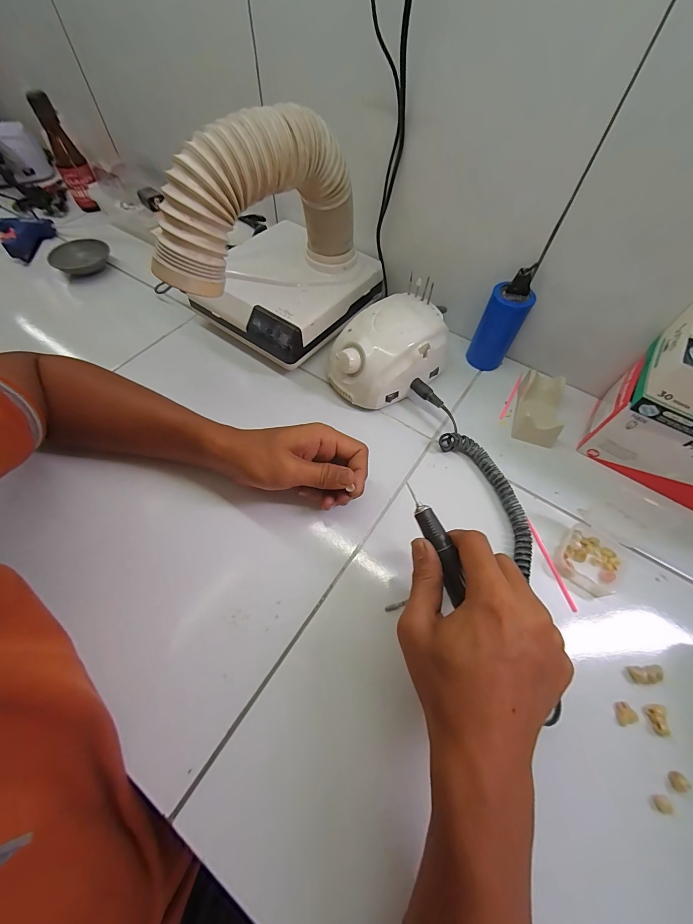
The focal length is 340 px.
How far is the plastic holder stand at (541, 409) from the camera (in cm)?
43.3
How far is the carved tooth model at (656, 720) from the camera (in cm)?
27.9
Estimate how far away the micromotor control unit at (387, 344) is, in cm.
43.7
